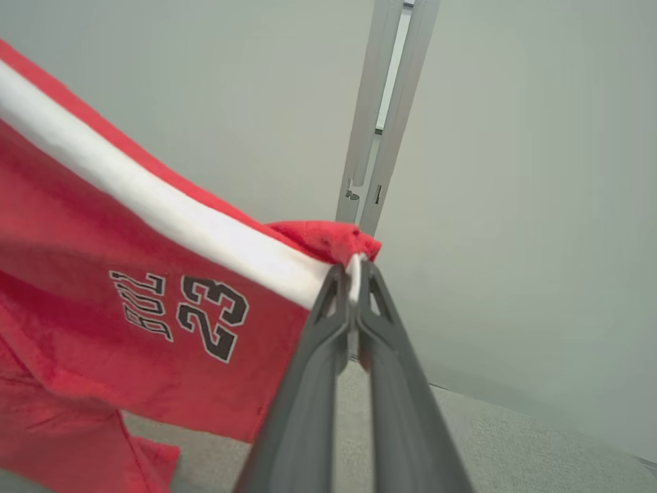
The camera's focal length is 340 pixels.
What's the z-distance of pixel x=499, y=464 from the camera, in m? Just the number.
0.359
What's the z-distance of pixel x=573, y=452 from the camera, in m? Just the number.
0.394
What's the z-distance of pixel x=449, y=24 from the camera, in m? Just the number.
0.441
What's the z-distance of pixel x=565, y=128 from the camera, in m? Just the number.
0.462
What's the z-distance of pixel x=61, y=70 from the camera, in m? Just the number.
0.592
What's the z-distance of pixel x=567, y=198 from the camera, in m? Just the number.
0.507
